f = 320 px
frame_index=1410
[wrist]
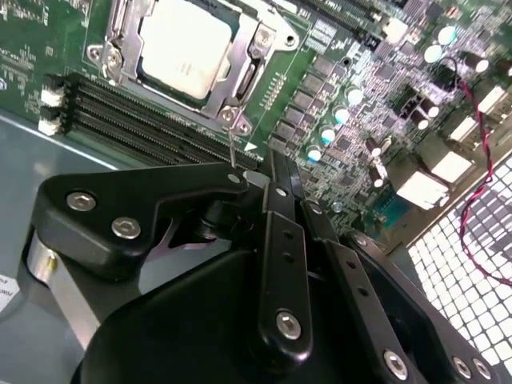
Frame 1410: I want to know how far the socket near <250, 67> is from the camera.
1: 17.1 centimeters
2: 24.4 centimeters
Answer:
1
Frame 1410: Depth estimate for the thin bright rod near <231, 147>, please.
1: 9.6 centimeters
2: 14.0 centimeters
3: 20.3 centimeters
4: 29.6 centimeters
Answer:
3
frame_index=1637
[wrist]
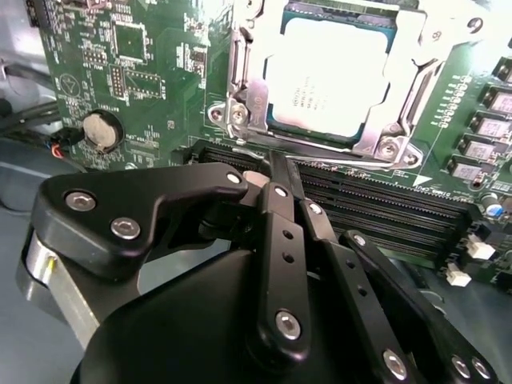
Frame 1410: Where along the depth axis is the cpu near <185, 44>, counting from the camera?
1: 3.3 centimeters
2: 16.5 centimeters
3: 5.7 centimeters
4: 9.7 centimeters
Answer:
2
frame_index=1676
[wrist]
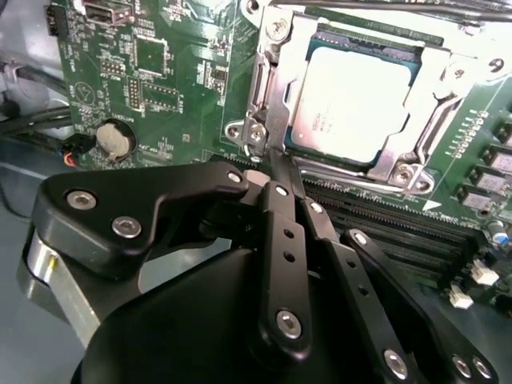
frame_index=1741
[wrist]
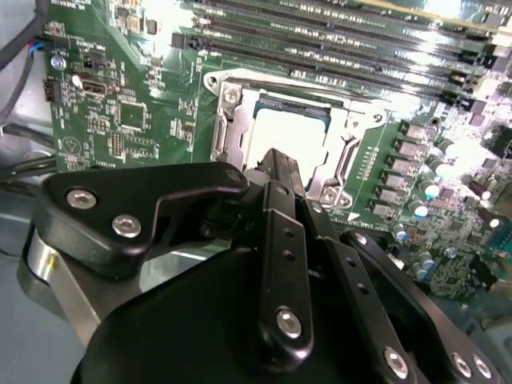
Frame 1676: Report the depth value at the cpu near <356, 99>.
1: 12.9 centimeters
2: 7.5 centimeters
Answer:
1
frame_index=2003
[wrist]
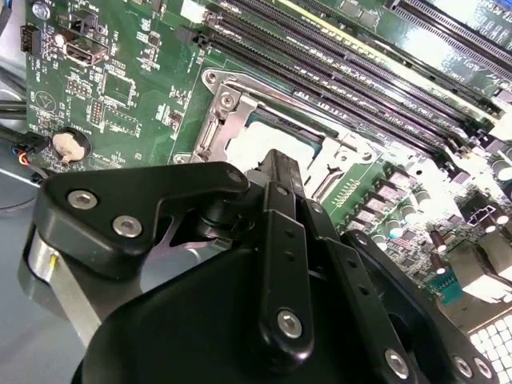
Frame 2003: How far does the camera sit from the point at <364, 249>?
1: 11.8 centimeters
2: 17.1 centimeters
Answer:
1
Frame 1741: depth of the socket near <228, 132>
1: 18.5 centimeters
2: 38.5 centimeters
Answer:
1
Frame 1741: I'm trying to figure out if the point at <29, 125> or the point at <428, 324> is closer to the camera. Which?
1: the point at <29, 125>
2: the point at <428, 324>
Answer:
2
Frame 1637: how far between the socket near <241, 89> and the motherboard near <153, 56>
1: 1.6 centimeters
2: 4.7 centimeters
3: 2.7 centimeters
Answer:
2
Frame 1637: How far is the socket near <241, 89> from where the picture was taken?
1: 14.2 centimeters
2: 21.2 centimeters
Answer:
1
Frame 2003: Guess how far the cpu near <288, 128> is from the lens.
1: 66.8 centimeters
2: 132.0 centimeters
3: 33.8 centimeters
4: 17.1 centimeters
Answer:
4
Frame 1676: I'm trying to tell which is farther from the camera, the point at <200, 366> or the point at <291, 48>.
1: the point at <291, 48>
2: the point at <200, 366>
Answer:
1
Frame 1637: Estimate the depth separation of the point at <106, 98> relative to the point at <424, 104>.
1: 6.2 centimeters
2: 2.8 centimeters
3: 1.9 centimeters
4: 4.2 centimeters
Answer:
4
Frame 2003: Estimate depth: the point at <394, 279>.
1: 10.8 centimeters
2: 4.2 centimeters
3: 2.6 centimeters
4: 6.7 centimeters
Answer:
1
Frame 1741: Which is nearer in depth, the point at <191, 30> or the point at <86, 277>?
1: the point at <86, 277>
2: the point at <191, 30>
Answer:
1
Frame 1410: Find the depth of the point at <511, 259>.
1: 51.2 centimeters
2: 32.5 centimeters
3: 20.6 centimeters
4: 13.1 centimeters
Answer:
4
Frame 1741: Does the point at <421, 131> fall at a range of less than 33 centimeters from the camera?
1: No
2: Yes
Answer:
2
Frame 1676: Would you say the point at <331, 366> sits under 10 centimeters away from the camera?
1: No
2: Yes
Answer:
2
